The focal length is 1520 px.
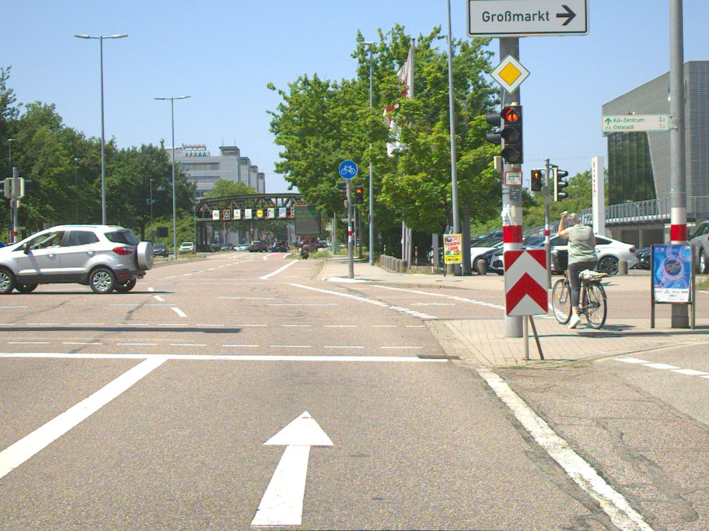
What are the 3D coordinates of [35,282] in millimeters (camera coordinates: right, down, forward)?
(-7656, 416, 36587)

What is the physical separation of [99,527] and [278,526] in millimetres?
917

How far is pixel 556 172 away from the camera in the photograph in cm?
3829

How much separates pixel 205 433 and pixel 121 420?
3.46 feet

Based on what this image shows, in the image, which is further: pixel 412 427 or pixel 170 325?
pixel 170 325

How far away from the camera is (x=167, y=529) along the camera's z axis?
7.87m

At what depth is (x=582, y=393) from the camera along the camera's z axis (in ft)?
47.8

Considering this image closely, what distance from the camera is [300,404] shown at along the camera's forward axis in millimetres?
13635

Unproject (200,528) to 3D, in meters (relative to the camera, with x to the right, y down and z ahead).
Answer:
(-0.80, 1.37, 7.95)

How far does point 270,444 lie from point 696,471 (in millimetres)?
3054

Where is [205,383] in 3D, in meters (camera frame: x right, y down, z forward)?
(-1.49, 1.18, 15.22)

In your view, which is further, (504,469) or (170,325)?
(170,325)

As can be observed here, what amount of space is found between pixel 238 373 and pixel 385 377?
5.27ft

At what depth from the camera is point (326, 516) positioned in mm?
8352

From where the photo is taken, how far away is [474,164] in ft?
160

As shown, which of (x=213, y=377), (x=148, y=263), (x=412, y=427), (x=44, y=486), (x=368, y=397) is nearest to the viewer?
(x=44, y=486)

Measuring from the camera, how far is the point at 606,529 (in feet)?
26.1

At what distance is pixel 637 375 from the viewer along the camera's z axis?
16.3 m

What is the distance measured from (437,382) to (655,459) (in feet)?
16.2

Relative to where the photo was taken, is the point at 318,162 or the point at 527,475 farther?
the point at 318,162

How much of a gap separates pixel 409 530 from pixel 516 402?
595 cm

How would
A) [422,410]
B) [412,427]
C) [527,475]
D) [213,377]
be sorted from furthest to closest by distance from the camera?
[213,377], [422,410], [412,427], [527,475]

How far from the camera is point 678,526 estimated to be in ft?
26.9
